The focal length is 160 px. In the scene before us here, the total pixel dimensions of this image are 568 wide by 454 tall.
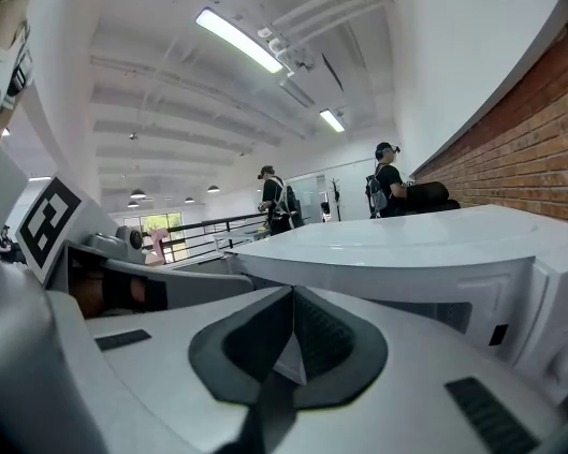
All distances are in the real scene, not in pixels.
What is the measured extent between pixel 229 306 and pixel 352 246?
0.465ft

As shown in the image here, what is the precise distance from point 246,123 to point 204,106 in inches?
48.92

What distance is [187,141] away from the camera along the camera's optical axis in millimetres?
3363

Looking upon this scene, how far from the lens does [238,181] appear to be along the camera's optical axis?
501.9cm

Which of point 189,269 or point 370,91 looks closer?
point 189,269

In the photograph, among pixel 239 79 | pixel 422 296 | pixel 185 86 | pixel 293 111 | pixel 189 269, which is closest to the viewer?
pixel 422 296

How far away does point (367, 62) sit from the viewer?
1.504 meters

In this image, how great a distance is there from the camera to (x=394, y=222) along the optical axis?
0.823 ft

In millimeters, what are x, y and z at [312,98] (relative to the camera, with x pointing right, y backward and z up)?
(460, -2145, 2119)

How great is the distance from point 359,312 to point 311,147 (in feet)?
17.054

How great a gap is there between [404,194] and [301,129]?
3.950m

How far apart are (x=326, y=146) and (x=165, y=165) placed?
5001mm

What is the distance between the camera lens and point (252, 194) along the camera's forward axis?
485.2 centimetres

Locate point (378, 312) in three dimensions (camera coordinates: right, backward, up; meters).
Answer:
(0.042, -0.064, -0.040)

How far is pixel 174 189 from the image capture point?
4841 mm

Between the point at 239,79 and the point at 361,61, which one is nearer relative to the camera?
the point at 361,61

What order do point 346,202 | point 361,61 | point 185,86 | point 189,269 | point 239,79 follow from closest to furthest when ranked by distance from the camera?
point 189,269
point 361,61
point 185,86
point 239,79
point 346,202

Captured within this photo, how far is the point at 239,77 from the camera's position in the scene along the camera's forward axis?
199.0 centimetres

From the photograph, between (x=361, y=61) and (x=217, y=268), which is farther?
(x=361, y=61)

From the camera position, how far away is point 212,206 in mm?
5255

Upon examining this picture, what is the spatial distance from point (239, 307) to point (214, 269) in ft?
0.588

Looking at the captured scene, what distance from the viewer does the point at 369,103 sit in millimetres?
2585

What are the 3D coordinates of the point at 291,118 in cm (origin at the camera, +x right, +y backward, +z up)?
(16.6, -359.1, 277.6)
